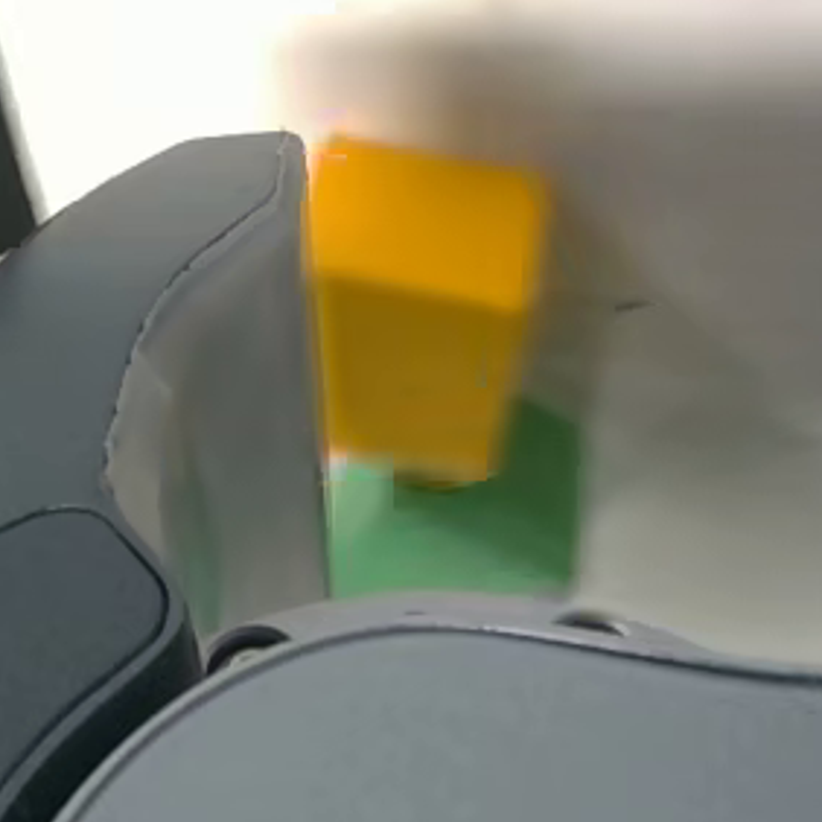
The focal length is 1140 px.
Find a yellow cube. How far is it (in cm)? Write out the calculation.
Pixel: (427, 240)
Endpoints: (385, 456), (438, 155)
Span in the image = √((438 − 385)² + (456 − 155)²) = 306 px
Actual span ≈ 5.3 cm
Depth = focal length × actual span ÷ span in the image = 1140 × 5.3 ÷ 306 = 19.7 cm
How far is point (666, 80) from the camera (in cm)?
18.6
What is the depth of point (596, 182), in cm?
20.0
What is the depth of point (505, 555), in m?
0.21
